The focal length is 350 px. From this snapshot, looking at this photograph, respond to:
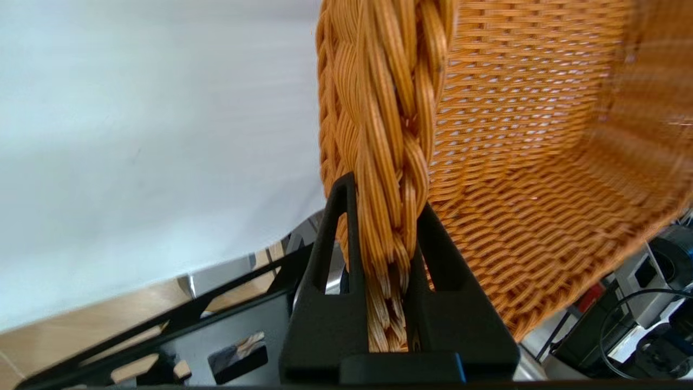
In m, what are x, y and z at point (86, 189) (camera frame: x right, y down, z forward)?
(-0.145, -0.005, 0.190)

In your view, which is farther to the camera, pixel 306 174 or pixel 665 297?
pixel 665 297

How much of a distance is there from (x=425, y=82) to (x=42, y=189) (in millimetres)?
204

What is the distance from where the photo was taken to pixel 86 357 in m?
0.269

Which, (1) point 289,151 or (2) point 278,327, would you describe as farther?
(2) point 278,327

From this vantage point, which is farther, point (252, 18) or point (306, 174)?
point (306, 174)

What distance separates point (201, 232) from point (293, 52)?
134 mm

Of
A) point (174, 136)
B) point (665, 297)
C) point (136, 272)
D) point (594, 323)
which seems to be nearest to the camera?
point (174, 136)

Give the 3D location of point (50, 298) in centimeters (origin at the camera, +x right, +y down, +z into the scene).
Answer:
(-18.4, 6.0, 21.1)

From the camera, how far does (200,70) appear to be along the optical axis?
7.35 inches

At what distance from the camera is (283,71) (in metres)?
0.211

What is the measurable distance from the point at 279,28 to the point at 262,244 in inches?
6.13

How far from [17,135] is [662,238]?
688 mm

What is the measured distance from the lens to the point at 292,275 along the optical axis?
1.100ft

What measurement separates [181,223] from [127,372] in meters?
0.150

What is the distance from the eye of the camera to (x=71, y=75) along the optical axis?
0.160 metres

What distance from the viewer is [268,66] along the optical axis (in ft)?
0.670

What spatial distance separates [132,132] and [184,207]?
0.058m

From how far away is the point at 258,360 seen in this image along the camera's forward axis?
1.177 ft

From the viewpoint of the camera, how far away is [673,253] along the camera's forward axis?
0.479 meters

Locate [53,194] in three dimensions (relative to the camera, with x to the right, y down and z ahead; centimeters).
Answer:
(-15.7, -0.3, 18.2)

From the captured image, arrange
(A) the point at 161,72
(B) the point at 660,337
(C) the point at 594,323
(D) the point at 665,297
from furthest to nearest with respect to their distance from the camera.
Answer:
(C) the point at 594,323 > (B) the point at 660,337 > (D) the point at 665,297 > (A) the point at 161,72

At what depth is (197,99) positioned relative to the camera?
194 mm
